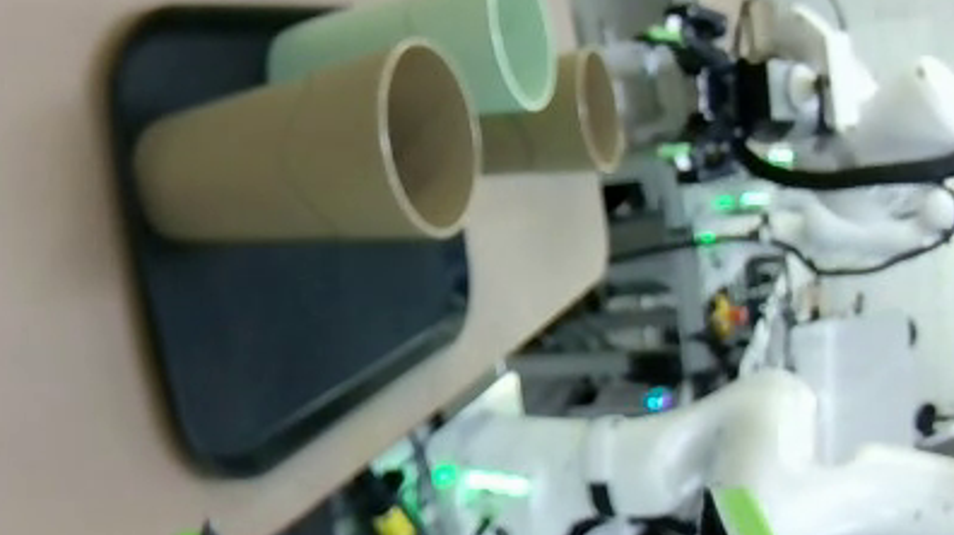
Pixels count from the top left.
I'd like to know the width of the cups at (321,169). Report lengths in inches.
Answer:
2.9in
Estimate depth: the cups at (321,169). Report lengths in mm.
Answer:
362mm
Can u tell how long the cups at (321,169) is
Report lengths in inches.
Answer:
6.7in
